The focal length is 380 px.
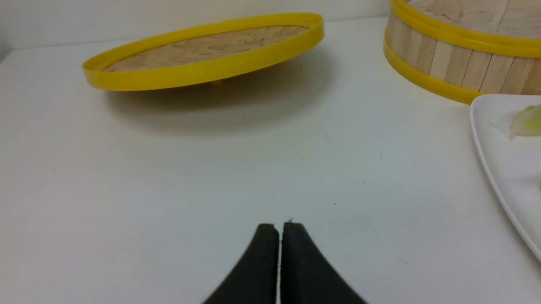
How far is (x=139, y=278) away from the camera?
10.11 inches

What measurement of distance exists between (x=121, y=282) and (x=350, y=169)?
0.196 meters

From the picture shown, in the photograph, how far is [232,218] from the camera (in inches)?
11.53

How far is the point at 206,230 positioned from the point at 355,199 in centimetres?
11.8

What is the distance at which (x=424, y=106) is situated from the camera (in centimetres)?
39.2

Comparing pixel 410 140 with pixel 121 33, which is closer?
pixel 410 140

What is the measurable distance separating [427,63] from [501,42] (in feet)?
0.266

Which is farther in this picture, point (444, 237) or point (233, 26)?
point (233, 26)

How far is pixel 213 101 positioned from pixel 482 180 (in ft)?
0.879

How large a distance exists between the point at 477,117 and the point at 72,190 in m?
0.353

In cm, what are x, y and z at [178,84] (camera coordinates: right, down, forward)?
(-7.6, -5.9, 31.0)

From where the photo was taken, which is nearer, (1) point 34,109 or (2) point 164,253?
(2) point 164,253

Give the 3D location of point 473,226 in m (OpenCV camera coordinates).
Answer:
(0.145, 0.051, 0.277)

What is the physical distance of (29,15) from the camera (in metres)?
0.514

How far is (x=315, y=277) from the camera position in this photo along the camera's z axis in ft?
0.275

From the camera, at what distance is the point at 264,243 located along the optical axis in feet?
0.326

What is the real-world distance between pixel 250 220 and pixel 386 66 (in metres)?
0.273

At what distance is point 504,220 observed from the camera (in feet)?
0.916

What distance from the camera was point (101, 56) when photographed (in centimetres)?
44.0

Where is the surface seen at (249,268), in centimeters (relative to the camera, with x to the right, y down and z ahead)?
(-0.5, 2.6, 8.8)

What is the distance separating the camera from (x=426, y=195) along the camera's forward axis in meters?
0.302
